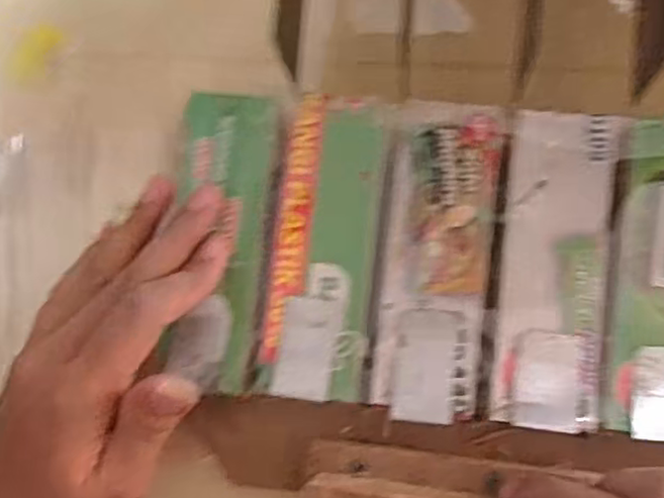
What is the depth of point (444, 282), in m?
0.293
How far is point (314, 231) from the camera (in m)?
0.299
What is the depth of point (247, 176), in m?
0.299
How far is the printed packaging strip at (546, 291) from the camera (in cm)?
29.1
